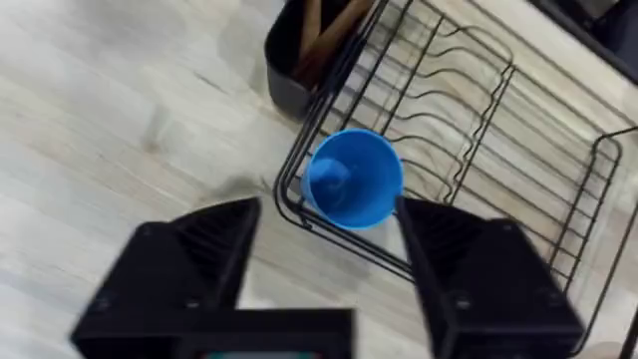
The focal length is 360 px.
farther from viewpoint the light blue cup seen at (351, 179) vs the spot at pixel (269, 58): light blue cup seen at (351, 179)
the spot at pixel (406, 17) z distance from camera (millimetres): 423
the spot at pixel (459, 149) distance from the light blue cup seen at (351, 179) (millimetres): 146
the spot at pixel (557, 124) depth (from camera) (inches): 18.5
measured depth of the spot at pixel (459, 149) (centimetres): 43.5
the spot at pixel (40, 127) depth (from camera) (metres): 0.333
